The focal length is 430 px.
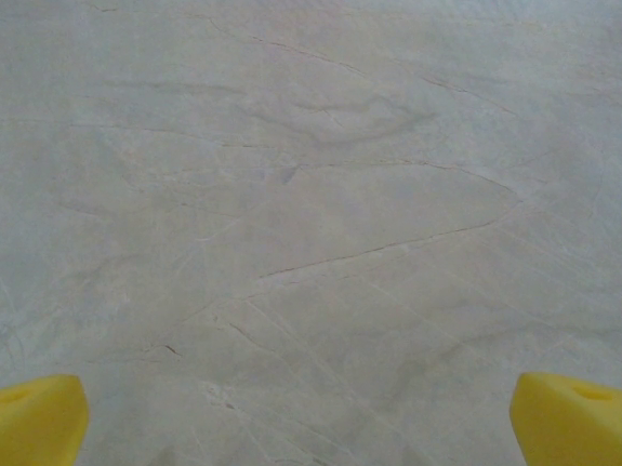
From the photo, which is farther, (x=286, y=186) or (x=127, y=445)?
(x=286, y=186)

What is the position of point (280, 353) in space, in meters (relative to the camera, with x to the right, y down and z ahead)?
(-0.010, 0.041, 0.143)

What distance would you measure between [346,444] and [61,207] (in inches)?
5.70

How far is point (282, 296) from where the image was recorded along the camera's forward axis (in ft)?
0.510

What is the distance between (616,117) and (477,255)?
127 mm

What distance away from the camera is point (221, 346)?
143 millimetres

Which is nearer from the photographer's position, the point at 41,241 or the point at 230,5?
the point at 41,241

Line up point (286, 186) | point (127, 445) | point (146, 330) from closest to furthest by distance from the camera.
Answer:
point (127, 445), point (146, 330), point (286, 186)

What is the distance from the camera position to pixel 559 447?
8.0 cm

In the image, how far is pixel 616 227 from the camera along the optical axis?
182 mm

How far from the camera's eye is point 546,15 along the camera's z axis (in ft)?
0.920

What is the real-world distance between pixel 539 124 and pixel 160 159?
7.36 inches

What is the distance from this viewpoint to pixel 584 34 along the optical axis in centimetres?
26.9

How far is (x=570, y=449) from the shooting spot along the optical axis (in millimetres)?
77

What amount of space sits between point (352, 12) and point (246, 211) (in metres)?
0.172

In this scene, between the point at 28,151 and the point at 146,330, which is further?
the point at 28,151

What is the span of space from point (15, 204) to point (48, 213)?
16 millimetres

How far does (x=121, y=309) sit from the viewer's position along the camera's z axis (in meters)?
0.149

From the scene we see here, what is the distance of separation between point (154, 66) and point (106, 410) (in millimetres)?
180

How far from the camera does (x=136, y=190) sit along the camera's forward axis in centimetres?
18.0

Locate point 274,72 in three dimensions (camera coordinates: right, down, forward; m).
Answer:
(-0.020, -0.087, 0.232)

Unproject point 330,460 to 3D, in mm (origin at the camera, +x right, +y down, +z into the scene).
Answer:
(6, 68, 126)

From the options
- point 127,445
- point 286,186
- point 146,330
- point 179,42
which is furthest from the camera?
point 179,42
